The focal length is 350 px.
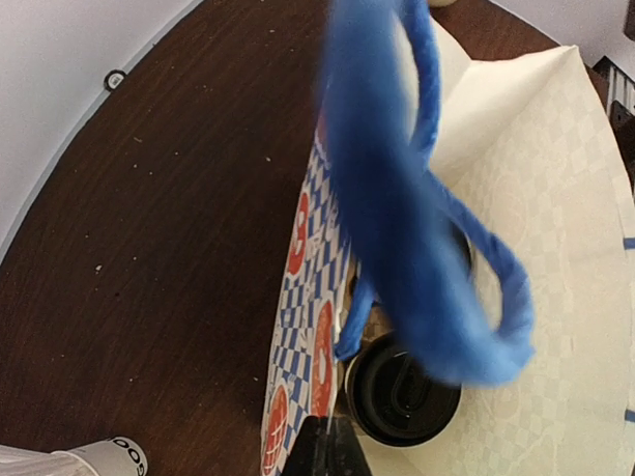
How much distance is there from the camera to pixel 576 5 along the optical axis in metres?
0.436

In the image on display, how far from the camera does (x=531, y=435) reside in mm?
142

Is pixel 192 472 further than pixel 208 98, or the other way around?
pixel 208 98

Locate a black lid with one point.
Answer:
(402,391)

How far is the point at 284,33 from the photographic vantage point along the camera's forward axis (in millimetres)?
462

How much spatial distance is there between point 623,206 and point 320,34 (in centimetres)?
47.6

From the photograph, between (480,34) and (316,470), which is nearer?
(316,470)

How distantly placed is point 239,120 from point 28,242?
0.352m

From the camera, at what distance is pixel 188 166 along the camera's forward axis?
1.334 ft

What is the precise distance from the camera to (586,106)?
0.120m

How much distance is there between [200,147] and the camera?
1.353 feet

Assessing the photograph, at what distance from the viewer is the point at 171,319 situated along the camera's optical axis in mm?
361

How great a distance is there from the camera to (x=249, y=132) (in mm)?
418

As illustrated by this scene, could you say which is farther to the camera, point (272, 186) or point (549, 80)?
point (272, 186)

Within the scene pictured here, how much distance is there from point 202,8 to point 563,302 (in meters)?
0.625

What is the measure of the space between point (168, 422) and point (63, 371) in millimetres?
160

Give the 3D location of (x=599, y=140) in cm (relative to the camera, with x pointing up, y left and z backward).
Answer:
(4.5, -12.4, -11.5)

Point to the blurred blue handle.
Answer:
[419,200]

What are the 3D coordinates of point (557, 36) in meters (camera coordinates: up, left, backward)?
(0.423, -0.494, -0.522)
